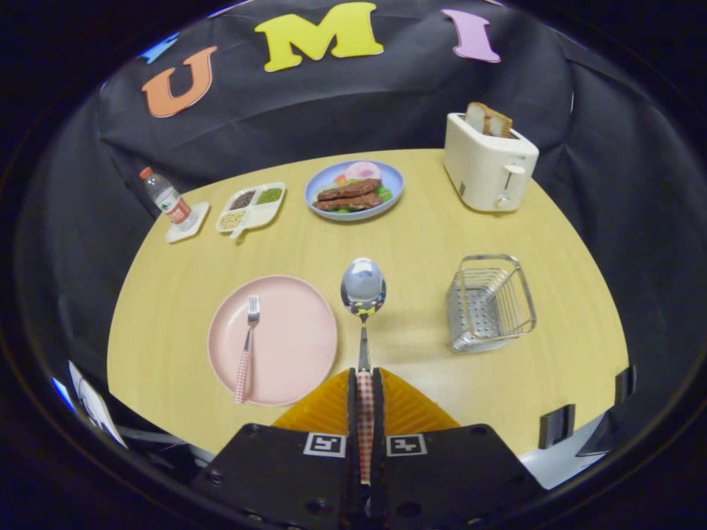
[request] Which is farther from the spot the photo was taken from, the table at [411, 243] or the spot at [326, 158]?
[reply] spot at [326, 158]
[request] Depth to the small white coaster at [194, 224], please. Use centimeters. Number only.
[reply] 49.3
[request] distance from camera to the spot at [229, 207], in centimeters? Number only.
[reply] 50.3
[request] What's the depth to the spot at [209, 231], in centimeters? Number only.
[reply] 48.7
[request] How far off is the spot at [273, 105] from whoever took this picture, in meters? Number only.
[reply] 0.513
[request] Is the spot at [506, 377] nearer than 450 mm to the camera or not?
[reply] yes
